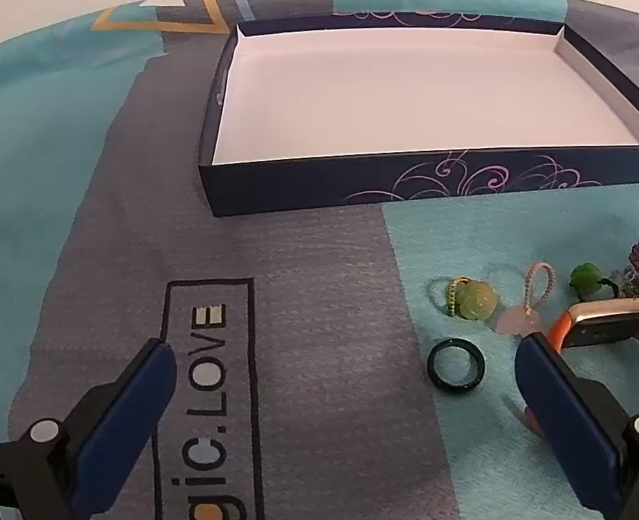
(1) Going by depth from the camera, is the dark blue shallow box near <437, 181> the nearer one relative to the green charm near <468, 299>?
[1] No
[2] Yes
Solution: 1
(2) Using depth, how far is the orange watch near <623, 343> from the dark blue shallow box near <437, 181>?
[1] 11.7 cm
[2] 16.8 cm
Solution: 1
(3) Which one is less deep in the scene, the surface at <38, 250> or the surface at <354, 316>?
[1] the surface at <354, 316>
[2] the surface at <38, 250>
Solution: 1
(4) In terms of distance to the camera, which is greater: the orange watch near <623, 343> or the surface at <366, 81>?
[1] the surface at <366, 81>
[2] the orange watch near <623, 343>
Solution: 1
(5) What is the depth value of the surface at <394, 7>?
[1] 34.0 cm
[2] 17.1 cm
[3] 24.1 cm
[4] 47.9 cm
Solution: 1
